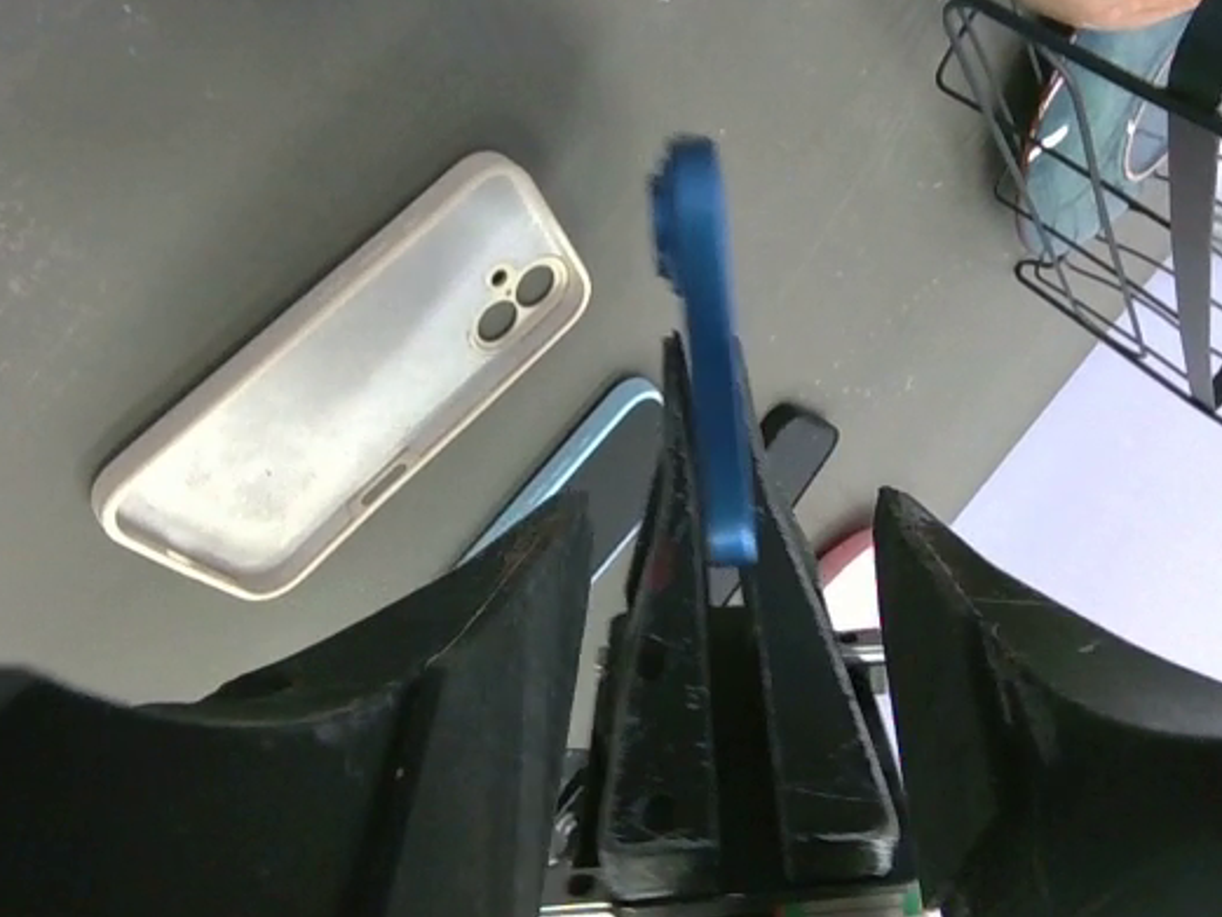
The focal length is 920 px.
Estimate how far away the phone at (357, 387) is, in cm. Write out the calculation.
Real size ≈ 15.4 cm
Endpoints: (158, 562), (552, 218)
Size in pixels = √((552 - 158)² + (562 - 218)²) = 523 px
Depth = focal length · real size / size in pixels = 920 · 15.4 / 523 = 27.1 cm
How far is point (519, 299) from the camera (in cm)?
31.3
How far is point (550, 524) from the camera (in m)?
0.124
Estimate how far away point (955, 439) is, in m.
0.750
